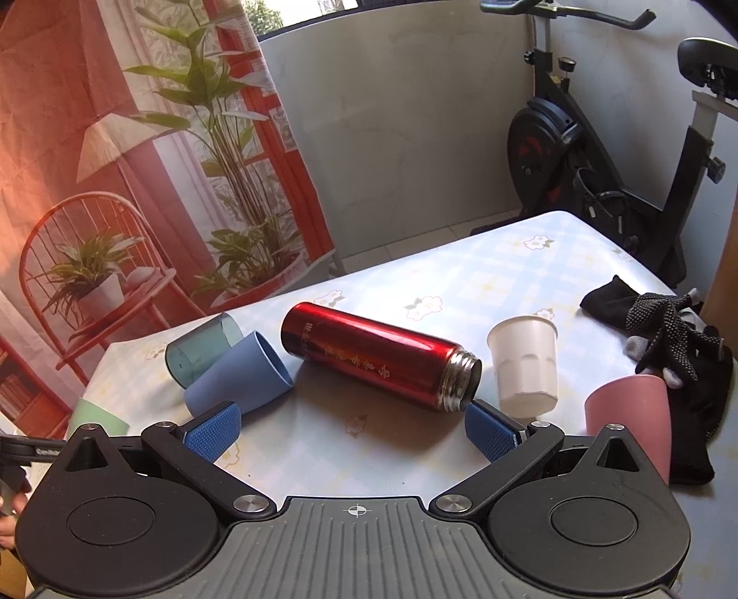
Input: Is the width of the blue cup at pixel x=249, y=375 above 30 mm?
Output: Yes.
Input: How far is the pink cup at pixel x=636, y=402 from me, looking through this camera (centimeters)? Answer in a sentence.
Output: Looking through the camera, the pink cup at pixel x=636, y=402 is about 17 cm away.
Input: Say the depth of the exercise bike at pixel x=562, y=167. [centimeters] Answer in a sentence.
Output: Along the camera's viewing axis, the exercise bike at pixel x=562, y=167 is 85 cm out.
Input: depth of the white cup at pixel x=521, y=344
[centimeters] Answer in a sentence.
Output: In this image, the depth of the white cup at pixel x=521, y=344 is roughly 25 cm.
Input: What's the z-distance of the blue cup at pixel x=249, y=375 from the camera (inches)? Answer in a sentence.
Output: From where the picture was taken, the blue cup at pixel x=249, y=375 is about 13 in away.
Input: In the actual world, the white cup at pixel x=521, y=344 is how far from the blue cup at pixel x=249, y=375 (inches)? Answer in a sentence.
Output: Measured point to point, the white cup at pixel x=521, y=344 and the blue cup at pixel x=249, y=375 are 10 in apart.
